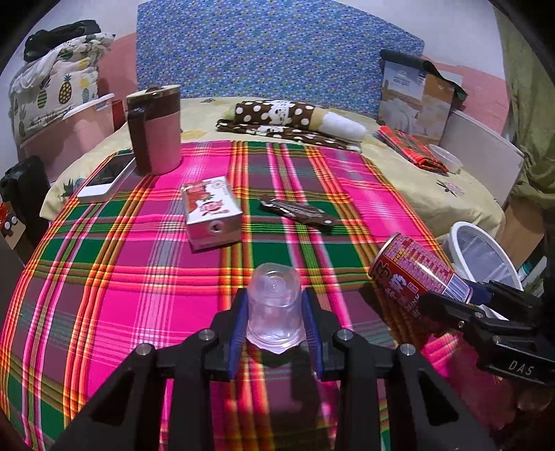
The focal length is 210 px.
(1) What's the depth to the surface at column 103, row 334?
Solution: 0.119 meters.
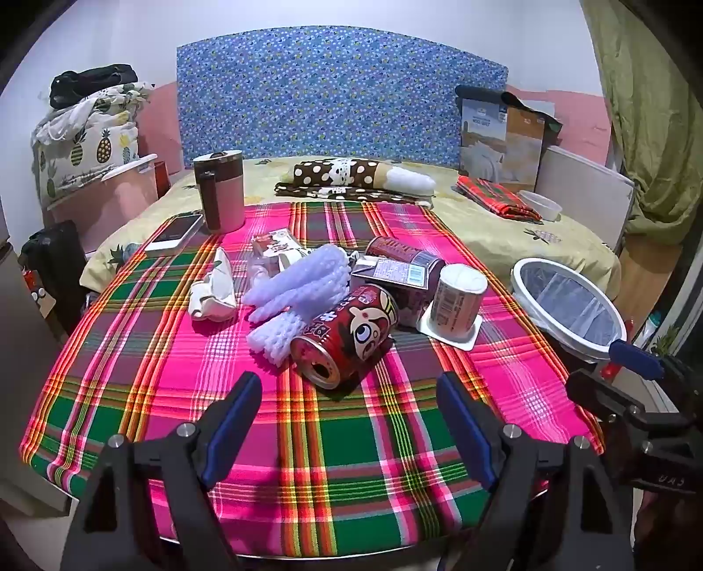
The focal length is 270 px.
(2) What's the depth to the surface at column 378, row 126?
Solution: 1.247 meters.
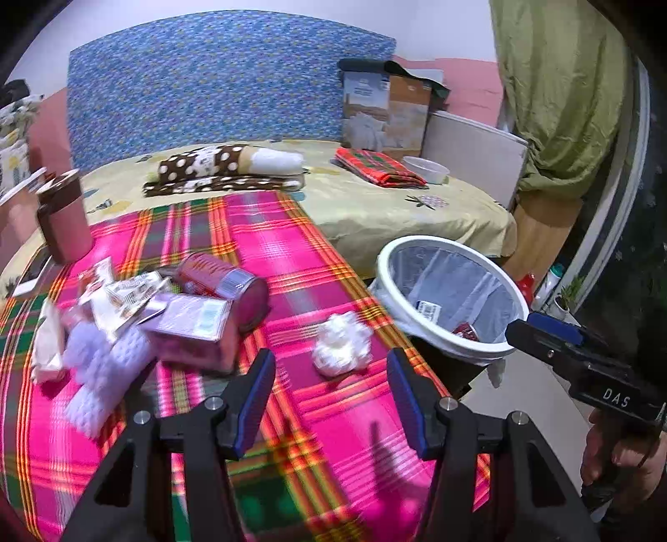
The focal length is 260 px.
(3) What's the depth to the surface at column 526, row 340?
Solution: 0.129 meters.
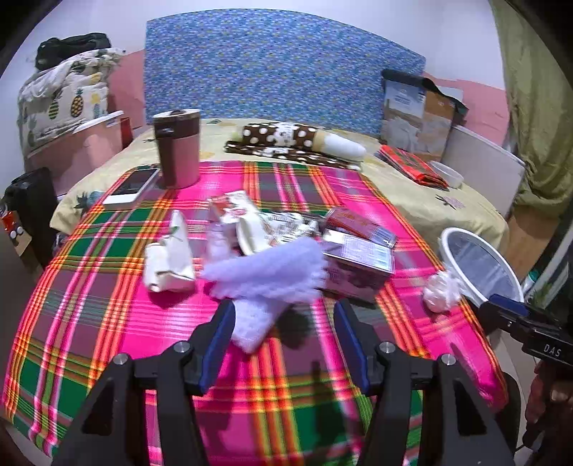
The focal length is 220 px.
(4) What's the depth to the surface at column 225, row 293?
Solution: 0.179 meters.
